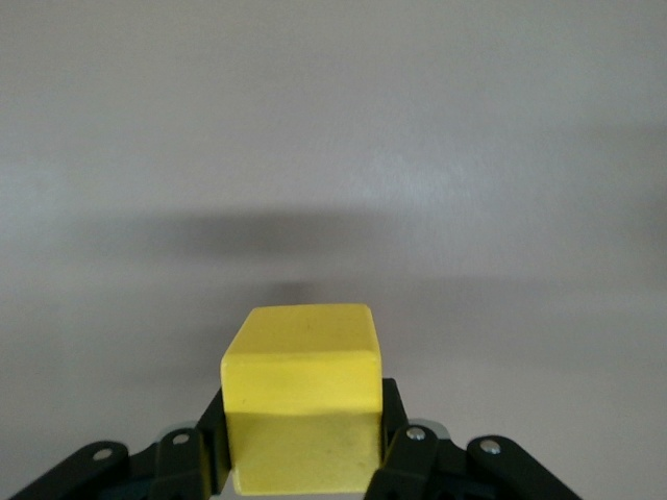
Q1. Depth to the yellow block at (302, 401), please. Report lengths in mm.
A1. 120 mm

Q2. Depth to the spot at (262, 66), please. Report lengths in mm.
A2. 250 mm

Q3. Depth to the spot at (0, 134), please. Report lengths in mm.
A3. 259 mm

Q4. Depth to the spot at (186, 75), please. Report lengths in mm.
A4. 252 mm

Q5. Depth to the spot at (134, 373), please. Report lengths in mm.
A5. 271 mm

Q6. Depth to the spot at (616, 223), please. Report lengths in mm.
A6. 252 mm

